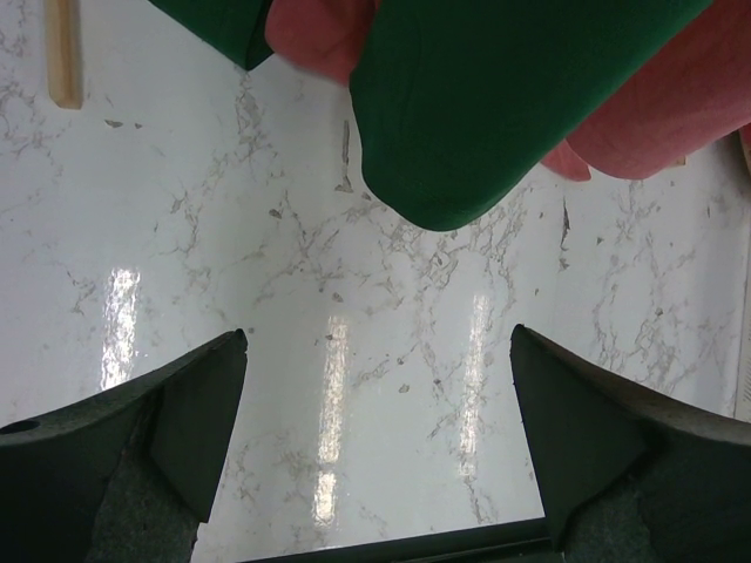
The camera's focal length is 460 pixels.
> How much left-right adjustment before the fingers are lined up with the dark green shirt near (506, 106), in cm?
4.5 centimeters to the right
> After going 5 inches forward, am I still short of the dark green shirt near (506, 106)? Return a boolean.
false
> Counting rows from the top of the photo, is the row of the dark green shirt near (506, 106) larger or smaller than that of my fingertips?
smaller
